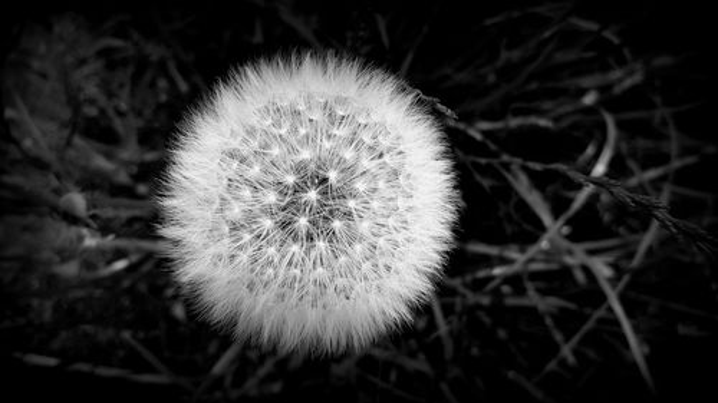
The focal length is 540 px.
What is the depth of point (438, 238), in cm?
8.5
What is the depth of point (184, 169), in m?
0.084
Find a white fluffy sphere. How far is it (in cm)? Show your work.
Position in the image: (310, 204)
Endpoints: (308, 55), (310, 350)
Size in pixels = sqrt((310 - 308)^2 + (350 - 55)^2) = 295 px
Physical size ≈ 4.5 cm
Distance = focal length * physical size / size in pixels = 540 * 4.5 / 295 = 8.2 cm
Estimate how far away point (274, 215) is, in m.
0.080
